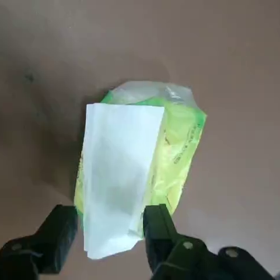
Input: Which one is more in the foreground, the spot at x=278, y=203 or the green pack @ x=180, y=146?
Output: the green pack @ x=180, y=146
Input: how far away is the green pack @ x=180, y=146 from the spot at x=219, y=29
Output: ~12.3 cm
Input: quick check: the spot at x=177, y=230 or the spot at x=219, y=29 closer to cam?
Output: the spot at x=219, y=29
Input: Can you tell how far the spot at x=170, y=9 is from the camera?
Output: ~19.8 cm
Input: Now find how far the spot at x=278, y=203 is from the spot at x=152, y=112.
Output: ~32.1 cm
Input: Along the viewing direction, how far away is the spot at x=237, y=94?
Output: ~26.0 cm
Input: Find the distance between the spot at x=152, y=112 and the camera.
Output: ~16.8 cm
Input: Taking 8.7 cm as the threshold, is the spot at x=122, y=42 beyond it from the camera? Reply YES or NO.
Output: YES
